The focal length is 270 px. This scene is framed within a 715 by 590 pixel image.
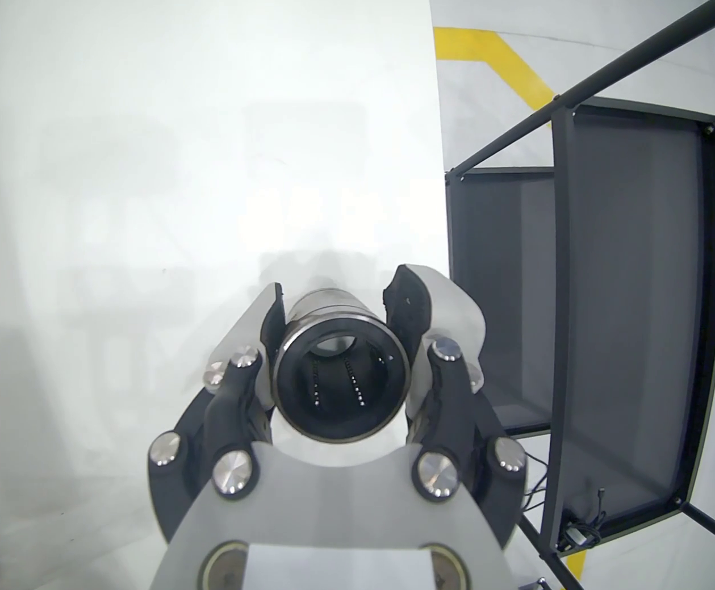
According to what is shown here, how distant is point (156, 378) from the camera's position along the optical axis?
151 mm

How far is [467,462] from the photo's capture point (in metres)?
0.065

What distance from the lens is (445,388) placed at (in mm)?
78

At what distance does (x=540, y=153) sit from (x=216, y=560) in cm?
112.9

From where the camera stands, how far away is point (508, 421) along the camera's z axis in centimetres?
86.8

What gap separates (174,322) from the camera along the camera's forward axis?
14.8cm

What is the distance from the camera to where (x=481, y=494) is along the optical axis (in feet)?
0.213

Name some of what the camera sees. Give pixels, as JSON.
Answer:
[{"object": "hollow metal cylinder", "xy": [339, 360]}]

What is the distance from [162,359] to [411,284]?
146mm

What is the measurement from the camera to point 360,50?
141mm

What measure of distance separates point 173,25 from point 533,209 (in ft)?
3.107

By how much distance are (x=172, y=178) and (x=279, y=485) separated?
0.155m

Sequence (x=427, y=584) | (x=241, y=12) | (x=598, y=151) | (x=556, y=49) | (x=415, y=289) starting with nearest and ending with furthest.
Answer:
(x=427, y=584) < (x=415, y=289) < (x=241, y=12) < (x=598, y=151) < (x=556, y=49)

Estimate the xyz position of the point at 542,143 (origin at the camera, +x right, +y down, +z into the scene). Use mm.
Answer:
(596, -487, 849)

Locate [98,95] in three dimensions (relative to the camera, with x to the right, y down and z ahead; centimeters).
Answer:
(-13.8, -10.7, 12.3)

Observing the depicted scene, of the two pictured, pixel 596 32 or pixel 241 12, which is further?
pixel 596 32

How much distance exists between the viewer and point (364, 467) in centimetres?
6.1

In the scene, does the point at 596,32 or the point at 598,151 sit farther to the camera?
the point at 596,32
